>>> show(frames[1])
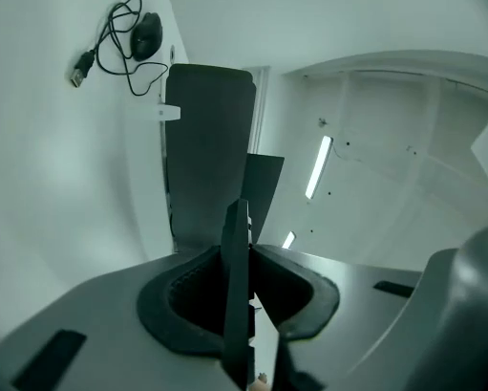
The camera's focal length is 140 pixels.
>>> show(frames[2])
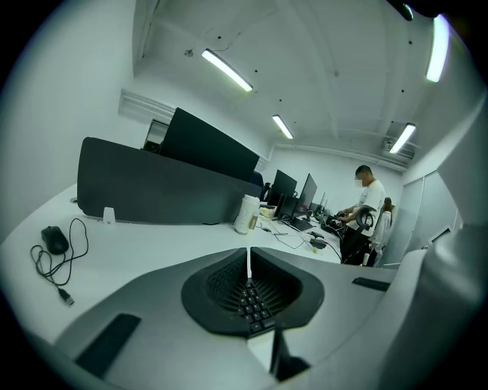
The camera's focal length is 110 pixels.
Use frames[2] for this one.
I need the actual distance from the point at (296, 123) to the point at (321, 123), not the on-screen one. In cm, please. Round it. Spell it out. Eighty-four centimetres.
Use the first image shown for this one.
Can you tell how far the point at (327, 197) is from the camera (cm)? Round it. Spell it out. Two hundred ninety-four centimetres.
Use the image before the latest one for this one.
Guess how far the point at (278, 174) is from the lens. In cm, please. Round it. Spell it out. Sixty-four centimetres.
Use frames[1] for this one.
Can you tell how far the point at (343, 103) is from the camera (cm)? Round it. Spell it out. Two hundred nine centimetres.
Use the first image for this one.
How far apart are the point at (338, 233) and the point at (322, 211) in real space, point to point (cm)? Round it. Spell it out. Fifty-eight centimetres.
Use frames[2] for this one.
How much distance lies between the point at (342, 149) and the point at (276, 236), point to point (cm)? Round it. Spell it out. Four hundred forty centimetres.
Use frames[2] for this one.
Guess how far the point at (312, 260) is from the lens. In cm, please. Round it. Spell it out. Seven centimetres.
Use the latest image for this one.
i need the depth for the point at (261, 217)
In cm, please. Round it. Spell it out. Ninety-seven centimetres.
